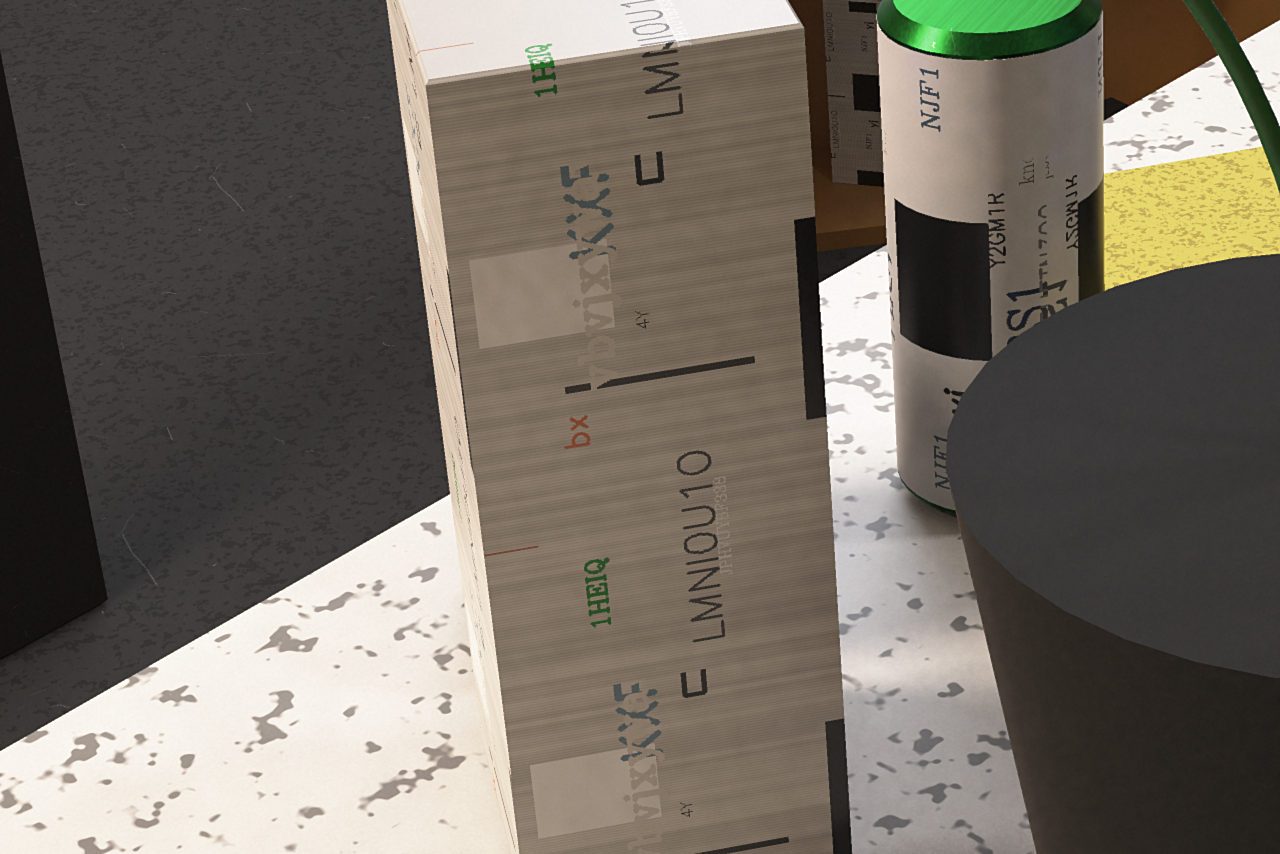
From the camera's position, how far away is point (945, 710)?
0.752 metres

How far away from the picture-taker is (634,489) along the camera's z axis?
645mm

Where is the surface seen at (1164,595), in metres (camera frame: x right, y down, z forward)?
(0.088, 0.028, 0.548)

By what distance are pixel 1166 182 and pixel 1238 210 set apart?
0.026 metres

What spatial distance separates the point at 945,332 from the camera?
2.592 ft

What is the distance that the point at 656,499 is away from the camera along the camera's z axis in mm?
647

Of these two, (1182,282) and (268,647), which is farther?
(268,647)

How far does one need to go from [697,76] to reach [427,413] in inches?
71.85

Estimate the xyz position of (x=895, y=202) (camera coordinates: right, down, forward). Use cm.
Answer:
(6.1, -5.4, 78.5)

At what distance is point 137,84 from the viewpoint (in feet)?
9.745

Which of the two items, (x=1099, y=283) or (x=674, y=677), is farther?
(x=1099, y=283)

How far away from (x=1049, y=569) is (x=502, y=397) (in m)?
0.124

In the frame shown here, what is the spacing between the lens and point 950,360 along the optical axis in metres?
0.793

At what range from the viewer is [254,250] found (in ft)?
8.754

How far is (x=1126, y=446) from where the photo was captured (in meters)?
0.590

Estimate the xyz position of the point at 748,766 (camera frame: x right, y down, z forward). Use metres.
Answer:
(0.023, 0.071, 0.684)

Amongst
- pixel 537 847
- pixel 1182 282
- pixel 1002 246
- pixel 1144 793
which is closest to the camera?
pixel 1144 793

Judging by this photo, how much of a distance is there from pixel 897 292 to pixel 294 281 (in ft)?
6.070

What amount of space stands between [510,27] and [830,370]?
11.63 inches

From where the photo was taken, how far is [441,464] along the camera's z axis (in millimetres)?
2355

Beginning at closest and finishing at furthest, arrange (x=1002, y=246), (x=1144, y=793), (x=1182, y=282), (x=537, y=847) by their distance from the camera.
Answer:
(x=1144, y=793), (x=1182, y=282), (x=537, y=847), (x=1002, y=246)

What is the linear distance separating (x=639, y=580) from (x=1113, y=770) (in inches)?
4.98

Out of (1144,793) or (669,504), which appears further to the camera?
(669,504)
